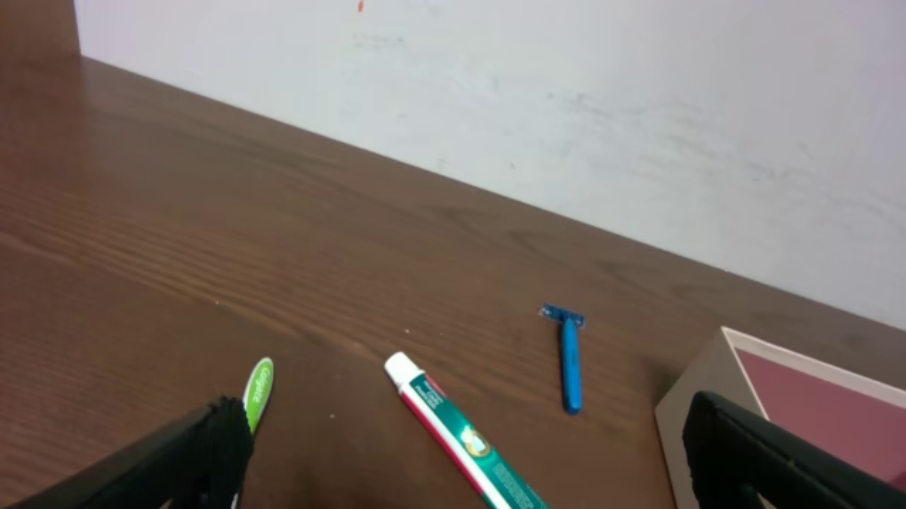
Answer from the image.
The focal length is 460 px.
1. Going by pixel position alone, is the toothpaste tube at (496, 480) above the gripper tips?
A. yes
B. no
B
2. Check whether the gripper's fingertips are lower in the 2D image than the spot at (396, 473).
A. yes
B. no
B
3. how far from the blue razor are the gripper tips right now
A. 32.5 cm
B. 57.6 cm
A
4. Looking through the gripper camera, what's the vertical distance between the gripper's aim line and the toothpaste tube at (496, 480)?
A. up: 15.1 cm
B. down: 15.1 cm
B
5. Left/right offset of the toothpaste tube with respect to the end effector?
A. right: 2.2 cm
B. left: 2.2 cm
A
